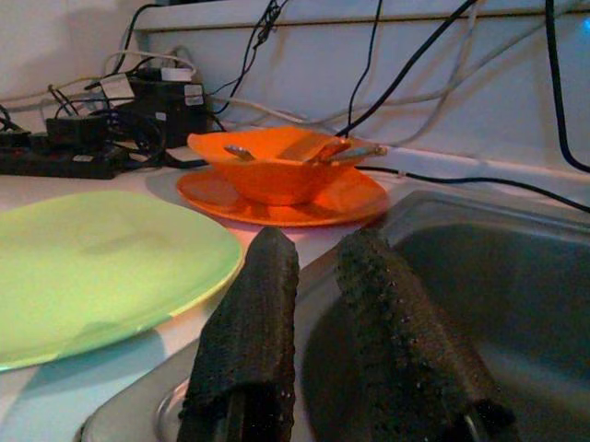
Input: Let me know the depth of the point at <292, 180>. In inches, please. Return JSON.
Output: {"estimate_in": 13.2}
Input: Give the depth of the point at <227, 33> relative to the camera. In inches, please. Return JSON.
Output: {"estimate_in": 24.3}
Input: Say the depth of the point at <497, 33>. In inches, please. Return JSON.
Output: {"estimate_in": 15.3}
Input: What's the camera's distance to the point at <391, 67> in inches? Return JSON.
Output: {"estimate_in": 18.2}
Input: Could you check which is nearer to the camera, the point at <285, 273> or the point at <223, 122>? Return JSON.
Output: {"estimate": "point at <285, 273>"}
